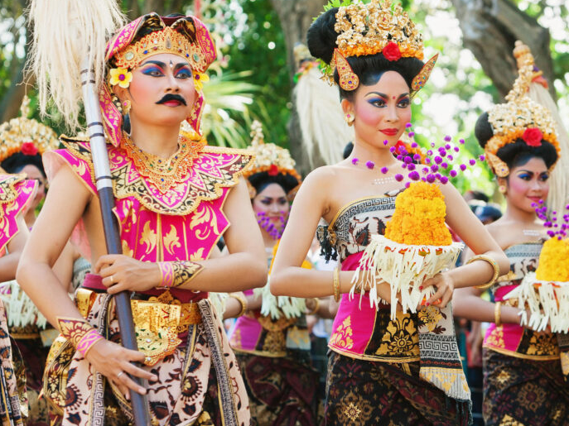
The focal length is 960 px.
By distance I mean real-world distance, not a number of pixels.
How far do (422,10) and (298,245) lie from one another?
45.2 ft

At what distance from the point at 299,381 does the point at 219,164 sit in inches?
122

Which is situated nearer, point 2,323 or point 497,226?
point 2,323

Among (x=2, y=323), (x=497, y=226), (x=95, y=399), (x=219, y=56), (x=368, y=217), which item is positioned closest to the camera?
(x=95, y=399)

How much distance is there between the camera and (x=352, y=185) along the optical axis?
4.19 metres

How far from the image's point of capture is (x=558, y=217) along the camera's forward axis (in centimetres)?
704

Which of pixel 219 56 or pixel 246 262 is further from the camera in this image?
pixel 219 56

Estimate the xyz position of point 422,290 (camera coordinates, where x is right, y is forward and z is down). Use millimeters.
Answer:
(540, 3739, 304)

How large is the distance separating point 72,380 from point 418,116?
11469 mm

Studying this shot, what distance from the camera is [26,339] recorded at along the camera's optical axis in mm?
6398

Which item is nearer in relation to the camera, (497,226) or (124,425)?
(124,425)

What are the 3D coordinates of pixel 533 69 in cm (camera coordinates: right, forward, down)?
(204, 781, -117)

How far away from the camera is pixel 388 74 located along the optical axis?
14.0 ft

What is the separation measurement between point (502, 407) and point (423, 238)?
2.26m

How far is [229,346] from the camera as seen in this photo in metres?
3.76

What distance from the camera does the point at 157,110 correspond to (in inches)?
146

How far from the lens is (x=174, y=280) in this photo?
11.3 feet

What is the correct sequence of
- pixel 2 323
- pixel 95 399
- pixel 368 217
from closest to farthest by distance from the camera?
pixel 95 399
pixel 368 217
pixel 2 323

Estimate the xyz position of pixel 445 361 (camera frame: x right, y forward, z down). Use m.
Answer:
(0.65, 3.89, 0.60)

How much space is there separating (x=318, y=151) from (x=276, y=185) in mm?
775

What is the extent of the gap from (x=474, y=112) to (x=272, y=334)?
1158 centimetres

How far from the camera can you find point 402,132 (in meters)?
4.31

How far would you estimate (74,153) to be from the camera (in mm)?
3582
